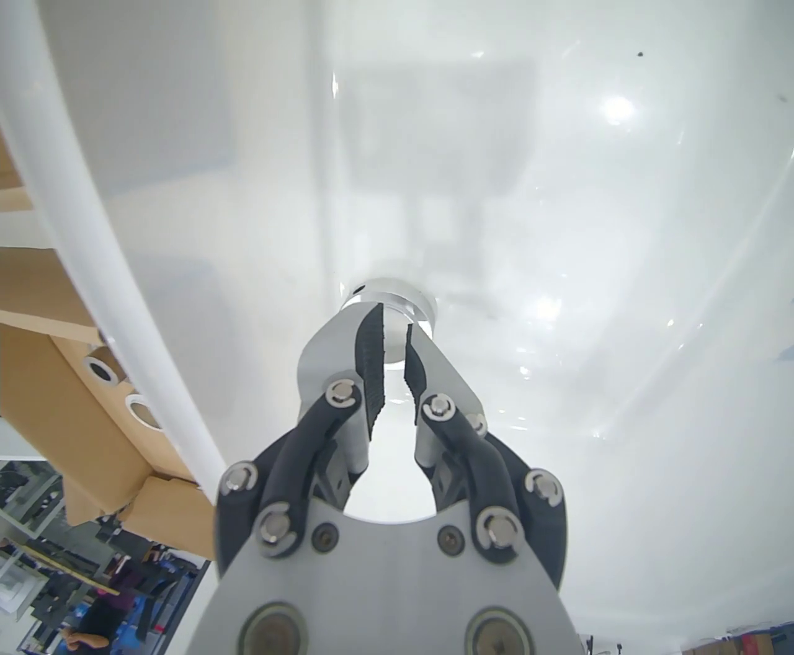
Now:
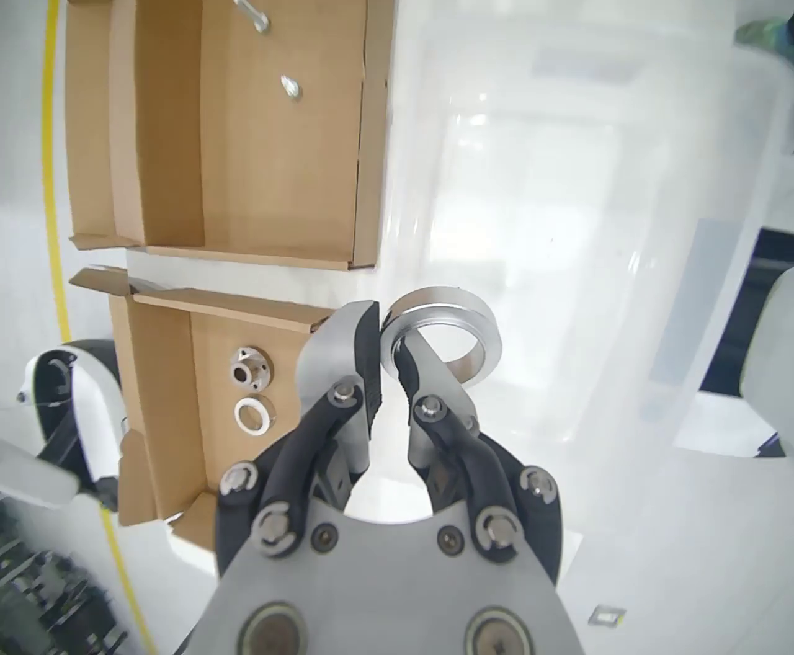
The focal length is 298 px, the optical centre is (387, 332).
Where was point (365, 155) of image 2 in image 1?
out of view
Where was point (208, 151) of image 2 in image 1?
out of view
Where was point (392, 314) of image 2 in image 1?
moved
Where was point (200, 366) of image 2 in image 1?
[66, 354]
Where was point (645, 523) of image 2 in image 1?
[680, 506]
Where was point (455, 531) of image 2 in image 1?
on the gripper
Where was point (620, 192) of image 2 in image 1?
out of view
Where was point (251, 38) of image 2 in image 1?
out of view
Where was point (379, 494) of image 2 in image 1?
hidden
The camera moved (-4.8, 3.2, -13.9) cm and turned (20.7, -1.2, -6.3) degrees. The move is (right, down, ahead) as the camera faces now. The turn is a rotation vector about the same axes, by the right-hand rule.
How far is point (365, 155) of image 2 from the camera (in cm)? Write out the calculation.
Match in image 1: out of view, so can't triangulate
Estimated depth ≈ 21.6 cm
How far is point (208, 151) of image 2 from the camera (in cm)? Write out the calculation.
Match in image 1: out of view, so can't triangulate
Estimated depth ≈ 30.2 cm
